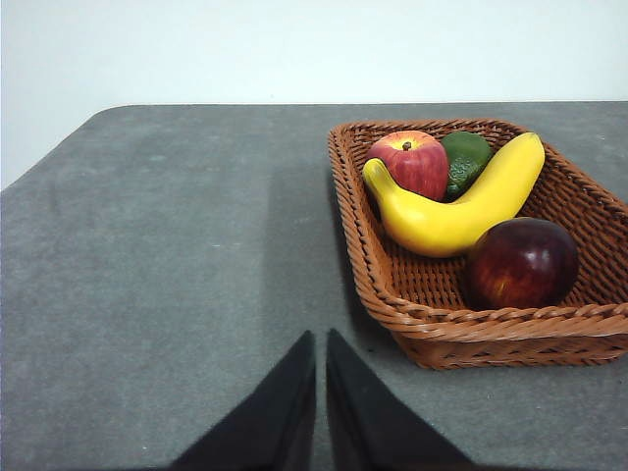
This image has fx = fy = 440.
Query: What's the depth to the plum seen at column 521, row 262, in millimeters?
Result: 255
